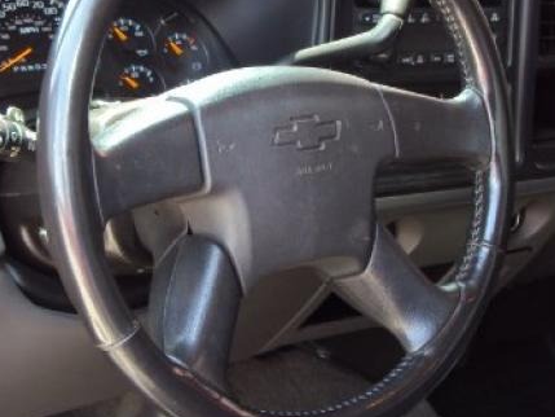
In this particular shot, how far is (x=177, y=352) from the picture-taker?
1.23m

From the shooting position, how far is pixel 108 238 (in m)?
1.48

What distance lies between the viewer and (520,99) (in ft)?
6.65

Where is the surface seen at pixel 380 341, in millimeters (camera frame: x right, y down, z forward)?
(197, 253, 2553)

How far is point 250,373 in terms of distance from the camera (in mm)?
2536

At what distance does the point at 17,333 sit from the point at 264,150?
549 millimetres

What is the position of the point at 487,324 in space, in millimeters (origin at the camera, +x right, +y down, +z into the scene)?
(423, 234, 2701)

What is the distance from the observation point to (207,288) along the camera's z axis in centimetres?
127

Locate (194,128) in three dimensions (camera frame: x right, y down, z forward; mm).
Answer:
(-77, -74, 1242)

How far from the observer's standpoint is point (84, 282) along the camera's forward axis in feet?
3.76

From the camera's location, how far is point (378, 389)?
4.43 feet

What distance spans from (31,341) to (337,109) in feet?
1.93

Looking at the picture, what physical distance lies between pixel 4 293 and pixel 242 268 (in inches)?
18.0

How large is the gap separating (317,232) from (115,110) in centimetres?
23

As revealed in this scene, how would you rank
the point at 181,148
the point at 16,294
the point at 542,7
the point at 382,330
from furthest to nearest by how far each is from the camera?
the point at 382,330 → the point at 542,7 → the point at 16,294 → the point at 181,148

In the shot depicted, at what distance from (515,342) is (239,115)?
5.43 feet

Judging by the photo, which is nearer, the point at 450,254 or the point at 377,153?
the point at 377,153

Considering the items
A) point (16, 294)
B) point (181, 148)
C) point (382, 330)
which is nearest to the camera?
point (181, 148)

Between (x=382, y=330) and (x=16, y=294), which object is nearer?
(x=16, y=294)

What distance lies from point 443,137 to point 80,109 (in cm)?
46

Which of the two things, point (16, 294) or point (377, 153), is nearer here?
point (377, 153)

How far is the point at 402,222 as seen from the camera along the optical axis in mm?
1981

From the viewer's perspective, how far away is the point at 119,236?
1.49m
